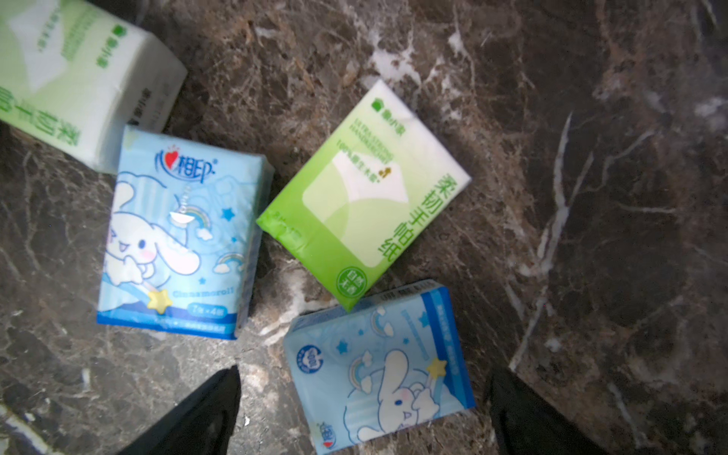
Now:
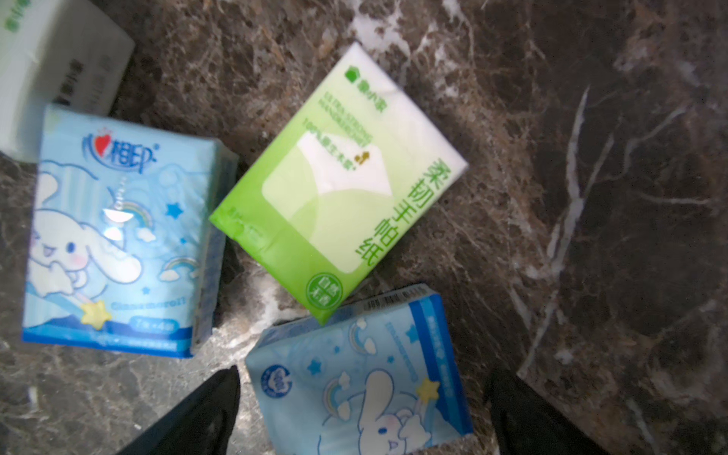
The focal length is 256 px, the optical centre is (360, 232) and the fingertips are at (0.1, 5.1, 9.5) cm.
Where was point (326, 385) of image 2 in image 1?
[352, 363]
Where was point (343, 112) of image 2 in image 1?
[370, 135]
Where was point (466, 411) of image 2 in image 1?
[468, 388]
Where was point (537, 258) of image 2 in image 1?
[529, 258]
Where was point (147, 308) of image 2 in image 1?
[202, 296]
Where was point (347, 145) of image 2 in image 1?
[372, 162]
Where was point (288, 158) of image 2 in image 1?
[324, 172]
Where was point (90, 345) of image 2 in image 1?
[153, 327]
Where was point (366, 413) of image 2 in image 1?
[385, 387]
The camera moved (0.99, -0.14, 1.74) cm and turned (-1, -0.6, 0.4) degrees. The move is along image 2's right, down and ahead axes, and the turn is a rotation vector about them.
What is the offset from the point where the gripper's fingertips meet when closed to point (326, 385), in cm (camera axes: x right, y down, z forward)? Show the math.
Same point in image 1: (352, 363)
Lens distortion: small
With the camera's turn undone = (352, 363) rotated by (1, 0.6, -0.4) degrees = (356, 357)
Shift in x = 356 − 326 = 30 px
Pixels from centre = 356 − 360 = -4 px
Depth = (focal length × move right − pixels from centre × move ahead) / shift = (256 × 0.99 − (-4) × 1.74) / 30 = (253.44 − (-6.96)) / 30 = 260.4 / 30 = 8.7 cm
Right of the camera ≈ -1.1 cm
Down from the camera ≈ 4.9 cm
Offset = (right, down, depth) − fingertips = (-1.1, 4.9, 8.7) − (0.1, 5.1, 9.5) = (-1.2, -0.2, -0.8) cm
Between the fingers? yes
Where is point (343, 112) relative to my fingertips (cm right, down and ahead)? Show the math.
Same point in image 1: (370, 135)
Lens distortion: small
With the camera's turn undone = (370, 135) rotated by (1, 0.6, -0.4) degrees = (372, 130)
Shift in x = 372 − 343 = 29 px
Pixels from centre = 372 − 360 = 12 px
Depth = (focal length × move right − pixels from centre × move ahead) / shift = (256 × 0.99 − 12 × 1.74) / 29 = (253.44 − 20.88) / 29 = 232.56 / 29 = 8.0 cm
Right of the camera ≈ -0.5 cm
Down from the camera ≈ -3.5 cm
Offset = (right, down, depth) − fingertips = (-0.5, -3.5, 8.0) − (0.1, 5.1, 9.5) = (-0.6, -8.6, -1.5) cm
Between the fingers? no
